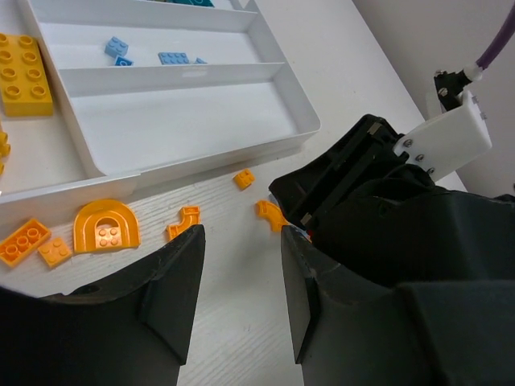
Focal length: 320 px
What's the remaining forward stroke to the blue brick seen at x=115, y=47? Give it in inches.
About 9in, forward only.
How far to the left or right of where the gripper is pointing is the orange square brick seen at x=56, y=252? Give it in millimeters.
It comes to 139mm to the left.
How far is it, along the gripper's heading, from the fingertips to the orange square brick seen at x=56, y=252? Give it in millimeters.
That'd be 29mm.
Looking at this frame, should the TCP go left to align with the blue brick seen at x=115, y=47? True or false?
true
